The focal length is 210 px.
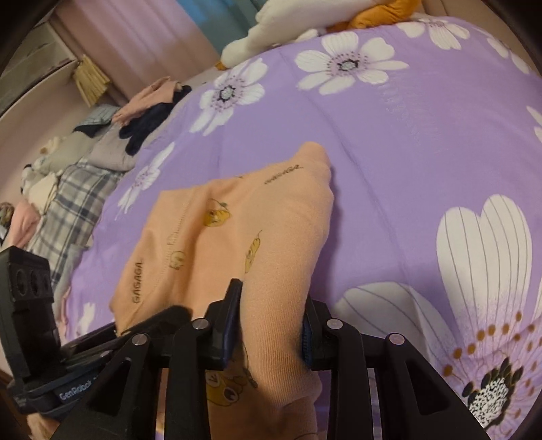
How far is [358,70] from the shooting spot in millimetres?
270

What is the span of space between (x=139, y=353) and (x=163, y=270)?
8.2 centimetres

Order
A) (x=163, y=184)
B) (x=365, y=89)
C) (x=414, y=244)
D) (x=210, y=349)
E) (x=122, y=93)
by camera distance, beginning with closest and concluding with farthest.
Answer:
(x=210, y=349), (x=414, y=244), (x=365, y=89), (x=163, y=184), (x=122, y=93)

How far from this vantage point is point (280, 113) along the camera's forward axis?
0.285 meters

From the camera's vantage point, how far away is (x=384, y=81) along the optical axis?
218 millimetres

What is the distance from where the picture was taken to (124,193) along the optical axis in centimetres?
52.8

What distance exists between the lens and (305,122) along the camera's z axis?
0.236 meters

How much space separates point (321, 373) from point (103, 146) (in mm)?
1101

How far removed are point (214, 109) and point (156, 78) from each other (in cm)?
115.7

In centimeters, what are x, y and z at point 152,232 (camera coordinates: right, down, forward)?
(-9.7, -0.1, 15.3)

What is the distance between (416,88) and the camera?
0.178 meters

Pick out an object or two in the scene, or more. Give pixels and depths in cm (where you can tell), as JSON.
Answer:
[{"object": "plaid blanket", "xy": [74, 196]}, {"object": "sheet", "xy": [406, 152], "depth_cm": 14.1}, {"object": "garment", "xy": [236, 220], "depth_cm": 14.9}]

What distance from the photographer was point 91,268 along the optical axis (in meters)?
0.372

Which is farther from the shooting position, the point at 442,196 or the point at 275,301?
the point at 442,196

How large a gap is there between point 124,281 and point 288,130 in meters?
0.242

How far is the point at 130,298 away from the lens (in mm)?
118

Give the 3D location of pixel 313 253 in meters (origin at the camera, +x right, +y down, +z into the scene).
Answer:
(0.021, 0.010, 0.101)

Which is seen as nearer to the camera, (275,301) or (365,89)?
(275,301)
